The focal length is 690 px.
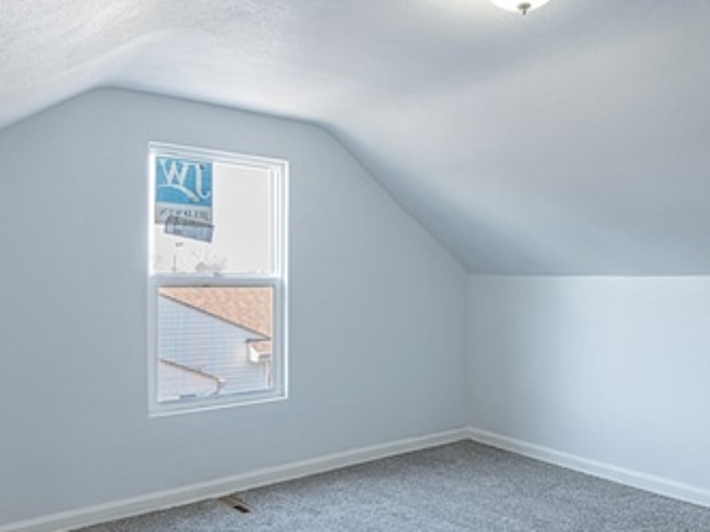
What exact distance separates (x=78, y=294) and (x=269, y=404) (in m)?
1.25

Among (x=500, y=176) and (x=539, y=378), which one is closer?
(x=500, y=176)

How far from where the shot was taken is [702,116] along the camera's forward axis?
265cm

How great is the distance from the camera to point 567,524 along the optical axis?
11.1 feet

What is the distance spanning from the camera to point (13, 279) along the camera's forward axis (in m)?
3.32

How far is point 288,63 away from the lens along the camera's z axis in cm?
310

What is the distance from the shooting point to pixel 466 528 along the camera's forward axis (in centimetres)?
335

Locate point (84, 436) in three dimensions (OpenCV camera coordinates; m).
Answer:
(-1.32, 0.84, 3.50)

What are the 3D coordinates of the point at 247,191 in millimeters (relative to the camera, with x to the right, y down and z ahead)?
(-625, -434, 4185)

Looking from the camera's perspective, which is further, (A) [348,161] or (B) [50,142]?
(A) [348,161]

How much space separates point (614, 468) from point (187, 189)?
3012mm

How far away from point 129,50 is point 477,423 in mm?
3496

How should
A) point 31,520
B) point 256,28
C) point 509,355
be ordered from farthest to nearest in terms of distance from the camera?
point 509,355 → point 31,520 → point 256,28

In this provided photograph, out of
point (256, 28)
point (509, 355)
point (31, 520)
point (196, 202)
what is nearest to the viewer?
point (256, 28)

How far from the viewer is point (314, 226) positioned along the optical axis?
434 centimetres

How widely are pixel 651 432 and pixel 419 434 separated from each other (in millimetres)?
1596

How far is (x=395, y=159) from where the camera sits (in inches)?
165

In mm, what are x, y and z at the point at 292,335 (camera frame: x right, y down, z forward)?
(-369, 427, 4240)

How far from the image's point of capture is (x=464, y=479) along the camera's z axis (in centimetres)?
413

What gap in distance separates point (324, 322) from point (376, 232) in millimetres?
710

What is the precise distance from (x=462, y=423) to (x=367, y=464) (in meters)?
0.97

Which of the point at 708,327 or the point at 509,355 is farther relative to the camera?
the point at 509,355

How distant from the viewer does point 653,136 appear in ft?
9.48
